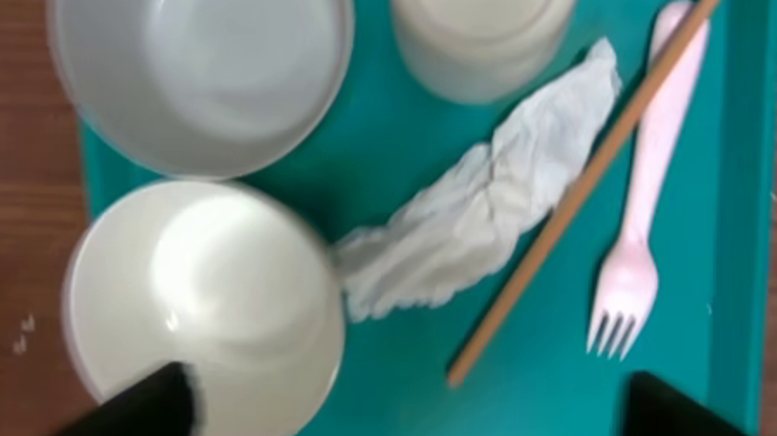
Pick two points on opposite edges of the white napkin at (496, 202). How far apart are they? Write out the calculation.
Real size ~ 4.1 cm
Opposite edges: (462, 157), (520, 232)
Apparent size = sqrt((520 - 462)**2 + (232 - 157)**2) = 95 px
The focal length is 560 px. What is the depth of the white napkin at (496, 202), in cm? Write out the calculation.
Depth = focal length * real size / apparent size = 560 * 4.1 / 95 = 24.2 cm
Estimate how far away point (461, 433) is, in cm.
27.4
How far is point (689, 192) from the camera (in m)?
0.246
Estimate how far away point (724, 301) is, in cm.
24.8
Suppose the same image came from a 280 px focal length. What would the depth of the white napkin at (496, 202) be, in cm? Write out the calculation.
Depth = focal length * real size / apparent size = 280 * 4.1 / 95 = 12.1 cm
